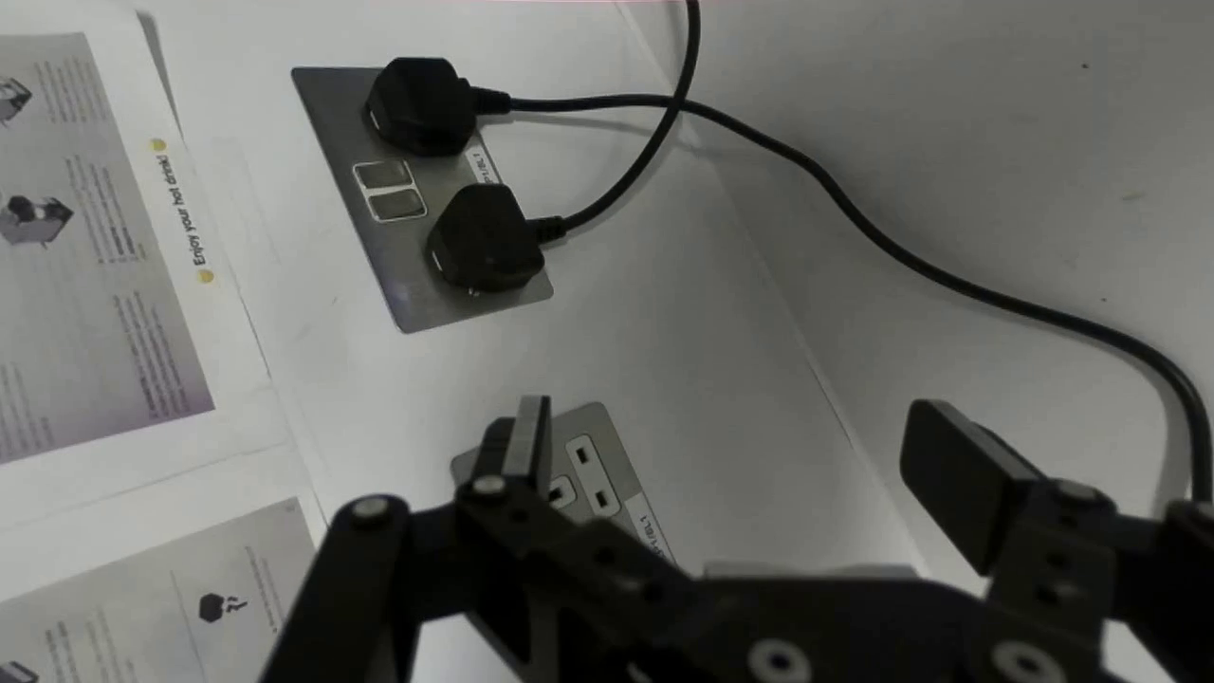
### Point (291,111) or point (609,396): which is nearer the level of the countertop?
Point (609,396) is lower.

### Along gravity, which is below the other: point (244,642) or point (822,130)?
Point (822,130) is lower.

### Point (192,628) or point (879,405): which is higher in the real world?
It's point (192,628).

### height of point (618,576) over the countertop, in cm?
It's 30.9 cm up.

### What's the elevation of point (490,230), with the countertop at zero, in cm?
It's 19.7 cm up.

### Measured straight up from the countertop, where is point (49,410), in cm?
It's 36.8 cm up.

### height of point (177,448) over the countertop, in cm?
It's 33.8 cm up.

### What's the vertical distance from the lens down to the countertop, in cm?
The camera is at 35.6 cm.

